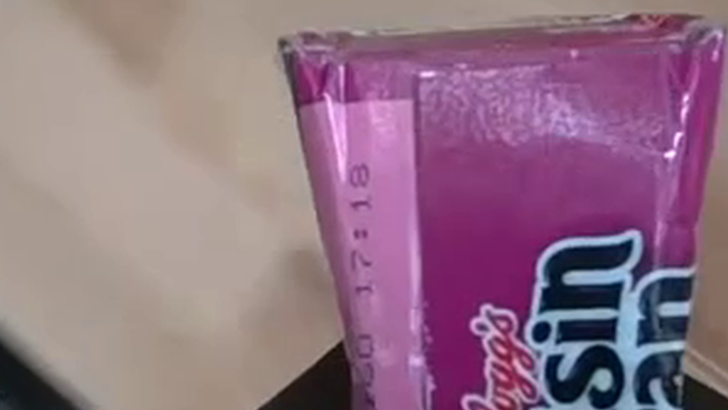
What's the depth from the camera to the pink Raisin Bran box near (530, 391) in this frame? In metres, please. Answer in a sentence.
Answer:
The estimated depth of the pink Raisin Bran box near (530, 391) from the camera is 0.068 m.
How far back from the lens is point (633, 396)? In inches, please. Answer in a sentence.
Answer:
From the viewpoint of this photo, point (633, 396) is 2.7 in away.
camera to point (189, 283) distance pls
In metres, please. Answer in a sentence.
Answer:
Seen from the camera, point (189, 283) lies at a depth of 0.253 m.
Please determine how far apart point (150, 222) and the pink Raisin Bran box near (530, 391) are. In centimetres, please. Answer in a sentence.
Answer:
The Euclidean distance from point (150, 222) to the pink Raisin Bran box near (530, 391) measures 20.5 cm.
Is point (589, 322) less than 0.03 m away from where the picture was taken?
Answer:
nope
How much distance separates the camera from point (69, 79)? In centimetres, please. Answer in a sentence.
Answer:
The distance from the camera to point (69, 79) is 26.3 cm.
